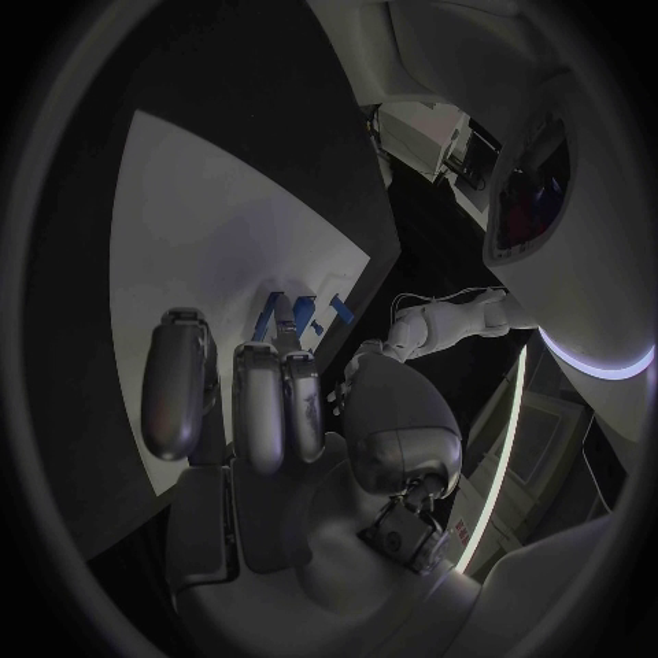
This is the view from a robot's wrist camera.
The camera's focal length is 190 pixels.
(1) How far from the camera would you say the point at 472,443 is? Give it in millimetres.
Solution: I'd estimate 1887 mm.
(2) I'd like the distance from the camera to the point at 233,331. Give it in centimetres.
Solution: Somewhere near 16.3 cm.
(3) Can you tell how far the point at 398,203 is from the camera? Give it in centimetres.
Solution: Its depth is about 116.7 cm.
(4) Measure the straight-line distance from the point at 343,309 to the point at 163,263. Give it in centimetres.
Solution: Around 26.9 cm, point to point.
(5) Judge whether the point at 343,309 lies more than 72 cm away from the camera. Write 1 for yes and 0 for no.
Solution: 0
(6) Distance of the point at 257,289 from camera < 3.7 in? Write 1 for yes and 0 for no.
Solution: 0
